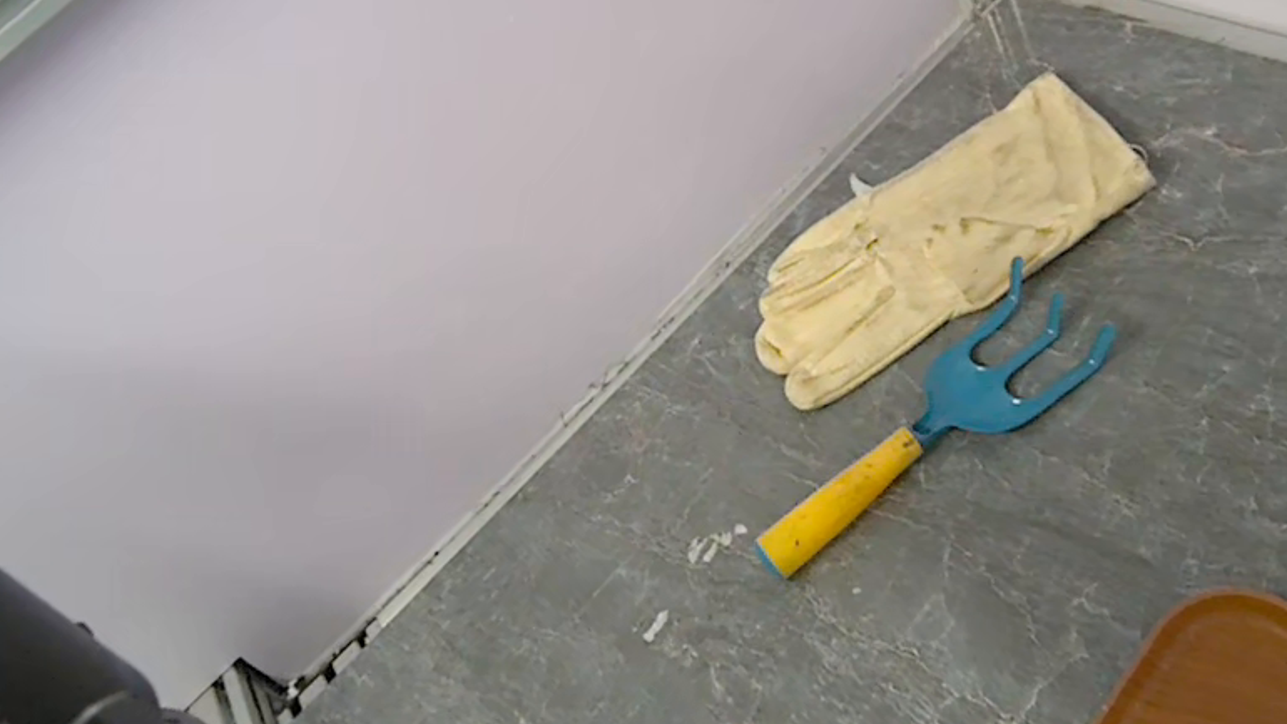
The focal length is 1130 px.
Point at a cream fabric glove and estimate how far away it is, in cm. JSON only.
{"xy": [910, 254], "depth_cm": 68.9}
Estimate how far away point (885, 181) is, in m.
0.76
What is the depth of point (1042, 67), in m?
0.75
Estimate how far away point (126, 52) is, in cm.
57.8
